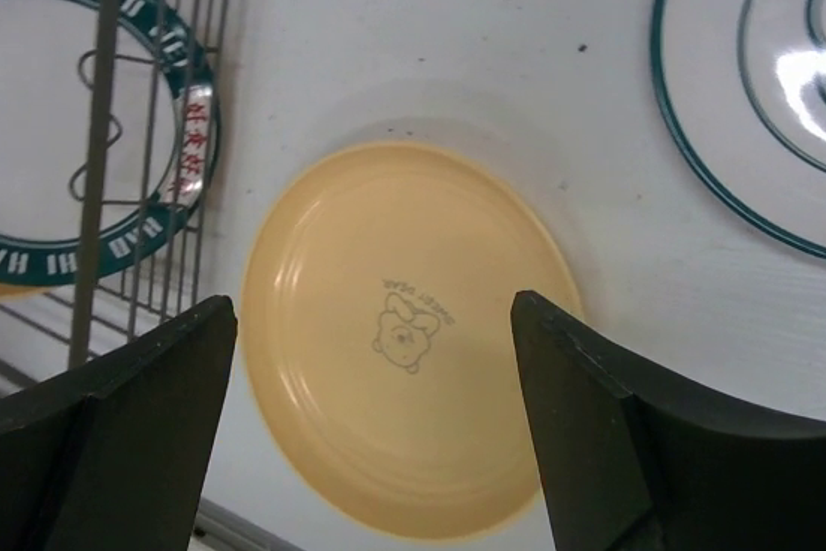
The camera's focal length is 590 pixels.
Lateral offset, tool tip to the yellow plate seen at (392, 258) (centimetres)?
Right 0.5 centimetres
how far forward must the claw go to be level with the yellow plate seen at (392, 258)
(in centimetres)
10.8 centimetres
